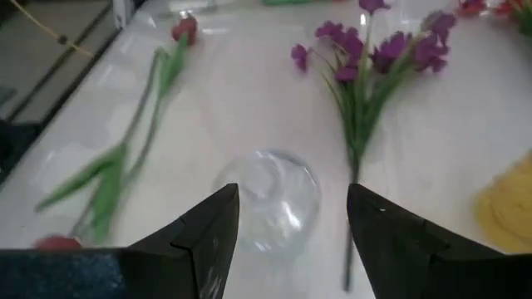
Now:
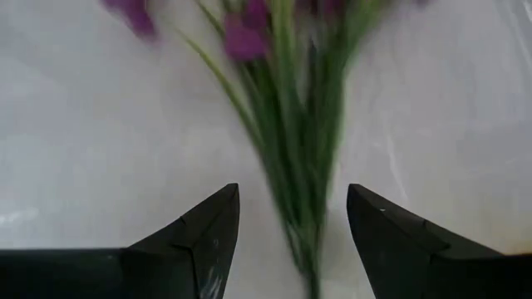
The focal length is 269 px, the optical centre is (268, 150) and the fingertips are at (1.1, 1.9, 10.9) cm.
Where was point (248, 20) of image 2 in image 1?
[348, 66]
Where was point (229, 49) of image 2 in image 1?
[337, 77]
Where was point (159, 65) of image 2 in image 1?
[303, 89]
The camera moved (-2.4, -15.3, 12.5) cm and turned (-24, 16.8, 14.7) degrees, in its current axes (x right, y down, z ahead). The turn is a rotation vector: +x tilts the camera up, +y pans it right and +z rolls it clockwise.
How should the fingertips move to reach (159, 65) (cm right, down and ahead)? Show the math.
Same point in image 1: (303, 89)
Lens distortion: small
With the camera's turn undone = (303, 89) rotated by (24, -16.8, -14.7) degrees = (184, -51)
Parallax in y = -51 − 65 = -116 px
Pixels from centre = -51 − 150 = -201 px
Depth = (focal length × move down − pixels from centre × move ahead) ÷ parallax = (269 × (-15.3) − (-201) × 12.5) ÷ (-116) = (-4115.7 − (-2512.5)) ÷ (-116) = -1603.2 ÷ (-116) = 13.8 cm
Right of the camera = (x − centre x) × depth ÷ focal length = (159 − 268) × 13.8 ÷ 269 = -5.6 cm
Down from the camera = (y − centre y) × depth ÷ focal length = (65 − 150) × 13.8 ÷ 269 = -4.4 cm
Offset = (right, down, depth) − fingertips = (-5.6, -4.4, 13.8) − (1.1, 1.9, 10.9) = (-6.7, -6.3, 2.9) cm
If I closed now, would that point be between the fingertips? no
